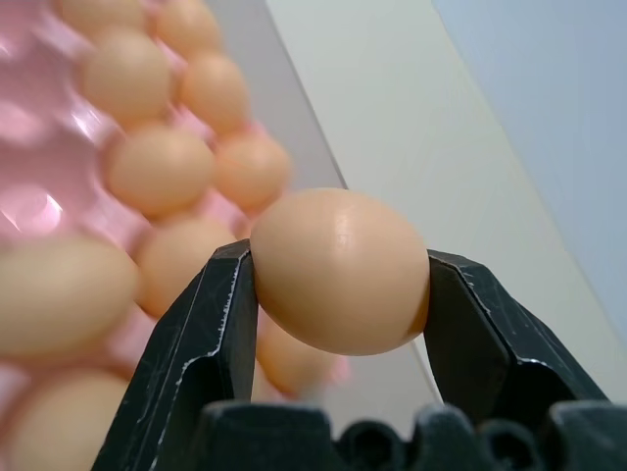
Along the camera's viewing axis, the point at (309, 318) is 8.3 centimeters out.
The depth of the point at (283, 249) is 8.5 centimeters.
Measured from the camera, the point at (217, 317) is 6.6 centimeters away.
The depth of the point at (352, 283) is 8.0 centimeters.
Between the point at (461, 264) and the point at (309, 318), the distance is 3.4 centimeters.
